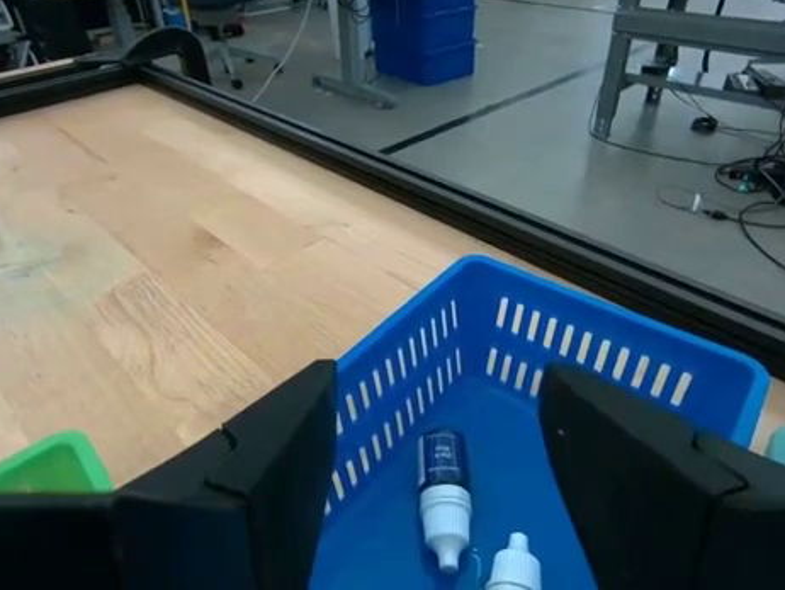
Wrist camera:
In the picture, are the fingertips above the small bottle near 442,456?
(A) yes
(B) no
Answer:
A
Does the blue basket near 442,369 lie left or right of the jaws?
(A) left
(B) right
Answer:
B
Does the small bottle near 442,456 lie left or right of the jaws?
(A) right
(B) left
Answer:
A
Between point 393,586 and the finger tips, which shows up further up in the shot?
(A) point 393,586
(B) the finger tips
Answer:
B
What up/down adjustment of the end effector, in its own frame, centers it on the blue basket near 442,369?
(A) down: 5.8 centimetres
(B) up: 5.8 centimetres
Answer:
A
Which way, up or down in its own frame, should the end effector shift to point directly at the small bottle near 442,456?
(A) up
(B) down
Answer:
B
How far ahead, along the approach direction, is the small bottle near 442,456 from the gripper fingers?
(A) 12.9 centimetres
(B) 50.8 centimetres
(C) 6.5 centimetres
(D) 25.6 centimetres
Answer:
C
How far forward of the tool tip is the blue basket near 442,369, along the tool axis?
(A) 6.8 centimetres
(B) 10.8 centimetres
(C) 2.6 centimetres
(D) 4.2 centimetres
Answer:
B
